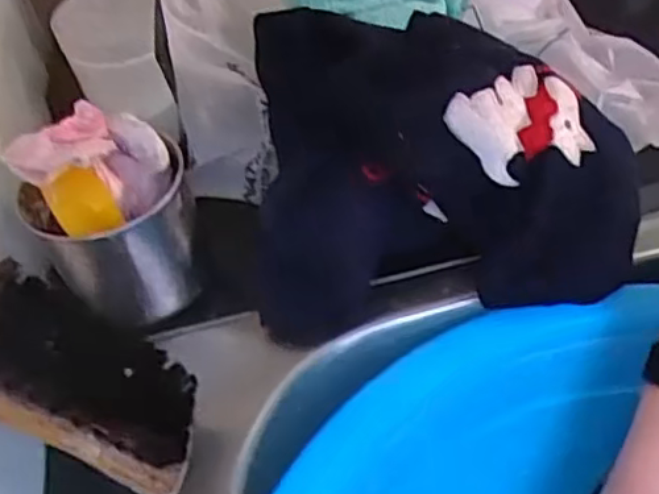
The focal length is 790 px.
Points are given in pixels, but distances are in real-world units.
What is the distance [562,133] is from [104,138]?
25.6cm

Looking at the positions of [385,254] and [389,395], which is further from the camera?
[385,254]

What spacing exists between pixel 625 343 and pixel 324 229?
192 millimetres

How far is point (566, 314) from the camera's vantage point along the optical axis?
0.454m

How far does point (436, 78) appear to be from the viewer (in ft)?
1.514

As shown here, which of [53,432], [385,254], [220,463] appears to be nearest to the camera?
[53,432]

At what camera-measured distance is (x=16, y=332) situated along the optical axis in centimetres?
34.0

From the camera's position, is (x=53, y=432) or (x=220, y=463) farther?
(x=220, y=463)

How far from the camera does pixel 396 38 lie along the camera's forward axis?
48.8cm

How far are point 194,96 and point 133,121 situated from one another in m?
0.058

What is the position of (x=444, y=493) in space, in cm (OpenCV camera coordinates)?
(7.1, 15.0, 48.3)

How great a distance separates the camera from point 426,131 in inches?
17.82

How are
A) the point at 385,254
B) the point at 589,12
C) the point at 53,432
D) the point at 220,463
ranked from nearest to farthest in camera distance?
the point at 53,432
the point at 220,463
the point at 385,254
the point at 589,12

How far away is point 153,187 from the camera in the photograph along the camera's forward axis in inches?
18.07

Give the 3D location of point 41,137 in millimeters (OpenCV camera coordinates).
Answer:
(-142, -54, 406)

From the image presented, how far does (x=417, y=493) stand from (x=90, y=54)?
0.348m

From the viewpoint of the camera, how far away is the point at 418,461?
467 millimetres

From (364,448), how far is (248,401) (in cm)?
16.5

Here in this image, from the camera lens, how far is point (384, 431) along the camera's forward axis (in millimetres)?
447

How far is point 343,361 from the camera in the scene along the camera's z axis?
0.464 metres

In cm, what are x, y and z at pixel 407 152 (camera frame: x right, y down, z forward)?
(4.6, -5.5, 45.5)

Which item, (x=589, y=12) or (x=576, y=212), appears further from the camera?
(x=589, y=12)

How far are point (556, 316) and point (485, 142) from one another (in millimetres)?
110
